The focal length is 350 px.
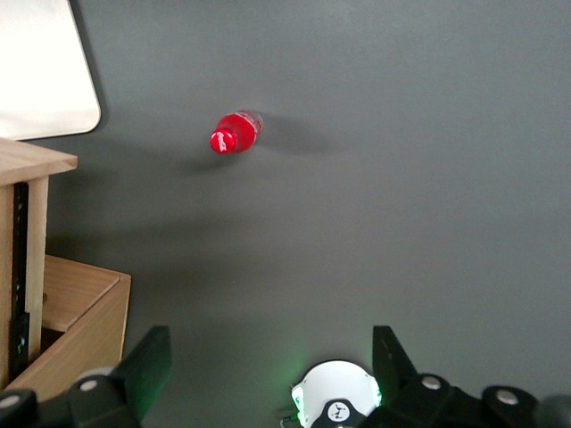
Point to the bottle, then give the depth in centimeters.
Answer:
(234, 133), 38.6 centimeters

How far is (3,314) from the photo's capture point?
1.218ft

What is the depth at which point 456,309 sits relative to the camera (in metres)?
0.66

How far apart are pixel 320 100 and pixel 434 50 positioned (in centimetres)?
18.5

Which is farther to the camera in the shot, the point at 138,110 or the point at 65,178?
the point at 65,178

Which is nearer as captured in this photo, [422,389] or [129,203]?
[422,389]

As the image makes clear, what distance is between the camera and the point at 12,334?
38.9cm

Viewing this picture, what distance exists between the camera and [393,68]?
0.52 metres

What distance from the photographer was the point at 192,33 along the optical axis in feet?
1.67

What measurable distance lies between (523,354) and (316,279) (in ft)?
1.51

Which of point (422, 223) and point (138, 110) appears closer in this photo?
point (138, 110)

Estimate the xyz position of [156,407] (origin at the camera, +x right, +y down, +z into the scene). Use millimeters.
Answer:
(-297, 430, 759)

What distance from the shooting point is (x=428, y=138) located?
1.826ft

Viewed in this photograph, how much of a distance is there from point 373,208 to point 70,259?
0.57m

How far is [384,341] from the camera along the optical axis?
0.406 ft

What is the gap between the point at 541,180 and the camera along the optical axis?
1.889ft

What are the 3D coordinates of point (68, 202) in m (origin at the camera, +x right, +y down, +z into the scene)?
(-0.392, -0.020, 0.603)

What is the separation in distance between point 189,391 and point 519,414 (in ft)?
2.60
